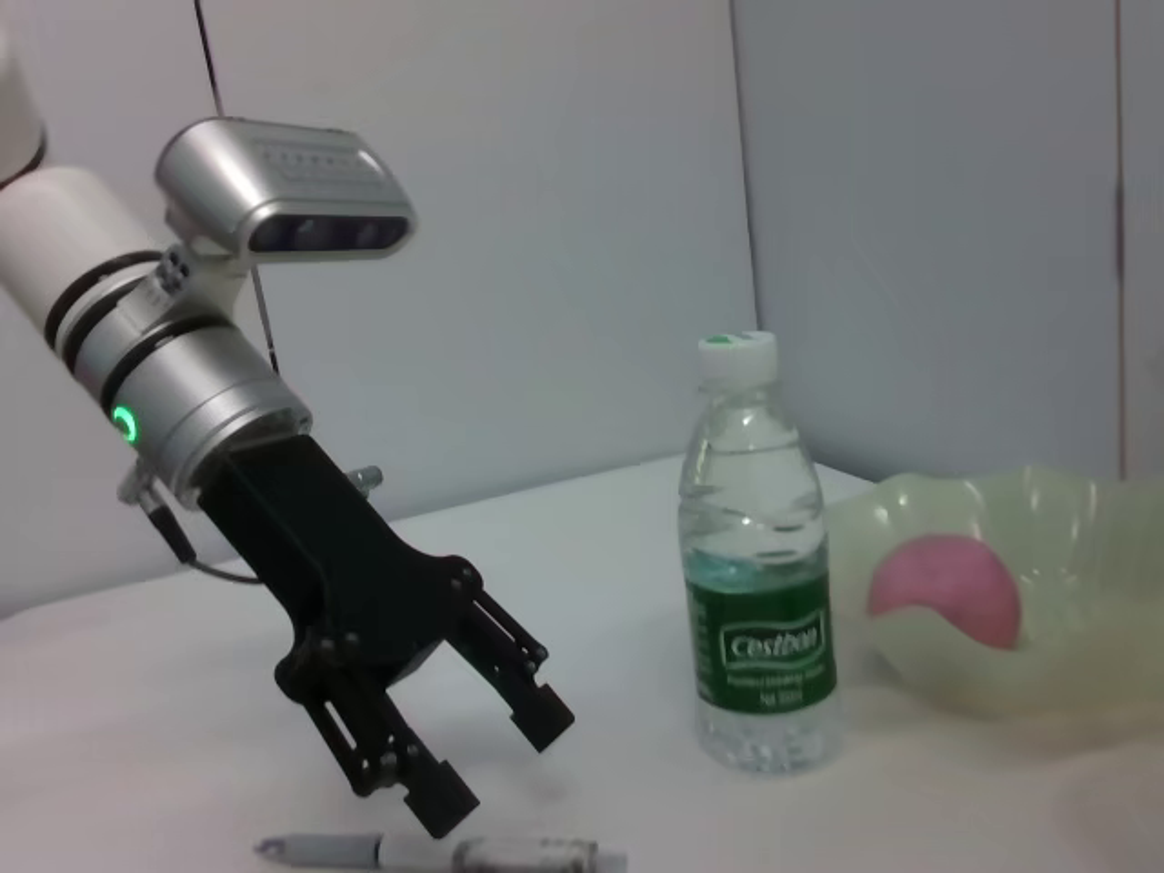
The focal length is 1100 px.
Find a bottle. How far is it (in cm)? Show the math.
Position in the image: (753, 544)
Edge pixels: (733, 335), (775, 772)
Size in the image = √((775 − 733)² + (772 − 335)²) = 439 px
Real size ≈ 17.8 cm
Depth = focal length × real size / size in the image = 1100 × 17.8 / 439 = 44.6 cm
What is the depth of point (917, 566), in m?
0.504
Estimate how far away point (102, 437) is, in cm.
78.2
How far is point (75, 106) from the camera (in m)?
0.731
